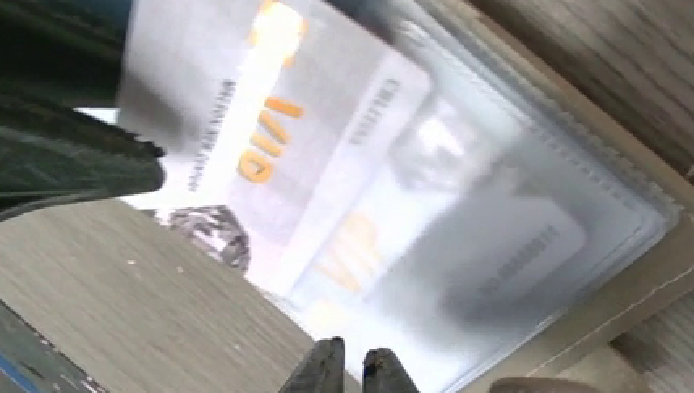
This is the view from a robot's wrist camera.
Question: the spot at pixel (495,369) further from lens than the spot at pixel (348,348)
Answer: no

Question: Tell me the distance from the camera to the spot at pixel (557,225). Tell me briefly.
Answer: Roughly 4.8 inches.

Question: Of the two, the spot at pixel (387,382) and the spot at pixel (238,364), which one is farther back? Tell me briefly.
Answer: Probably the spot at pixel (238,364).

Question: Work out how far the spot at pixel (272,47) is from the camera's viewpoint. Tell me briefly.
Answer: Maybe 5.1 inches.

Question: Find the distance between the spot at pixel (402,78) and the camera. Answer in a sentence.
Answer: That's 4.8 inches.

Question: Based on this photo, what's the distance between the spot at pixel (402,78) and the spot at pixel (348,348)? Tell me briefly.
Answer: Straight line: 3.0 inches.

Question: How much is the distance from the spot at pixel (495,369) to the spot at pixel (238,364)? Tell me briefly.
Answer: approx 4.4 inches

